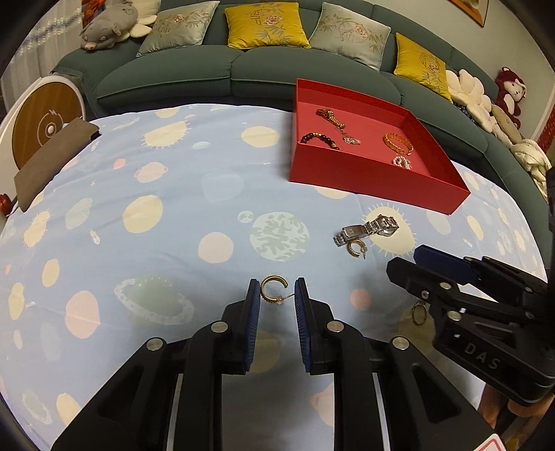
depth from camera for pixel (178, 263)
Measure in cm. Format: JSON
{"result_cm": 15.8}

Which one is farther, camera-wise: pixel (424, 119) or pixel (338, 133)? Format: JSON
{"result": "pixel (424, 119)"}

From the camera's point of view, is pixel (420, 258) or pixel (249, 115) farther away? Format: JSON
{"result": "pixel (249, 115)"}

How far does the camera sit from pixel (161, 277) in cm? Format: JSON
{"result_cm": 14.9}

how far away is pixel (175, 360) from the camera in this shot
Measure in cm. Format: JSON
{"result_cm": 6.2}

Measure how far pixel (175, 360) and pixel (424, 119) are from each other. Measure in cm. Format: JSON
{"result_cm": 107.3}

